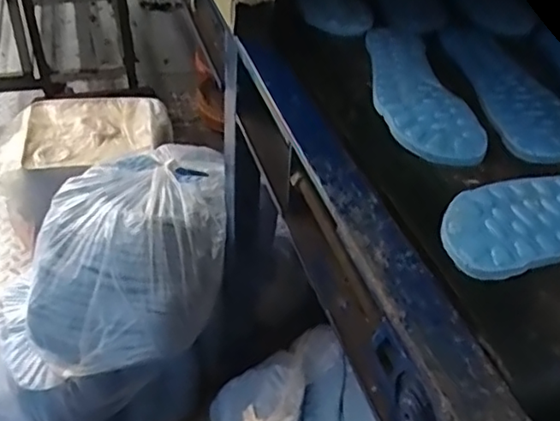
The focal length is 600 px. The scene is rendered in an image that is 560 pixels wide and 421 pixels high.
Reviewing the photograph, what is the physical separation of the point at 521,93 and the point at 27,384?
2.560 ft

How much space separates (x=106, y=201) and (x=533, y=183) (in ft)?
2.142

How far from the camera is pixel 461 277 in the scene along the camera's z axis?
40.5 cm

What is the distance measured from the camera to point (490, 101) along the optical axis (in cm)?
58.8

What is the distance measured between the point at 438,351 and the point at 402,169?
19.1 cm

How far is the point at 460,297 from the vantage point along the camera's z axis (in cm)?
38.9

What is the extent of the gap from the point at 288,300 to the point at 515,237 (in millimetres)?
674

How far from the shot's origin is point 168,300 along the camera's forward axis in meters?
0.860

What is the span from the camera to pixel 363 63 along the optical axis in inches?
25.39

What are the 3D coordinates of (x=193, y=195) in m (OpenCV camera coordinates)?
(-0.127, -0.023, 0.893)

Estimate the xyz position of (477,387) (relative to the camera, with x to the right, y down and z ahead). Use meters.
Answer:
(0.110, 0.099, 0.338)

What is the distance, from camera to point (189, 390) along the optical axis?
1.073 metres

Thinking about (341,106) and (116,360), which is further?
(116,360)

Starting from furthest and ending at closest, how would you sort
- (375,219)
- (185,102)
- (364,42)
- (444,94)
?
(185,102) > (364,42) > (444,94) > (375,219)

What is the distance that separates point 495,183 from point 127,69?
1.522 m

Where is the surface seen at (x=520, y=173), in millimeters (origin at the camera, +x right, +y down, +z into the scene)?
(203, -31, 510)

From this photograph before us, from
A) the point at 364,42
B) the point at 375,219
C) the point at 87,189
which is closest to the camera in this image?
the point at 375,219

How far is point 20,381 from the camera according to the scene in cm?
90.9

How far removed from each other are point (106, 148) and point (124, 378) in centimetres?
45.9

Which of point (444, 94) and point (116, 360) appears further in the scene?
point (116, 360)

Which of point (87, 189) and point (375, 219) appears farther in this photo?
point (87, 189)

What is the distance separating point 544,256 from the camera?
417mm

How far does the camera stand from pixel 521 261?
412mm
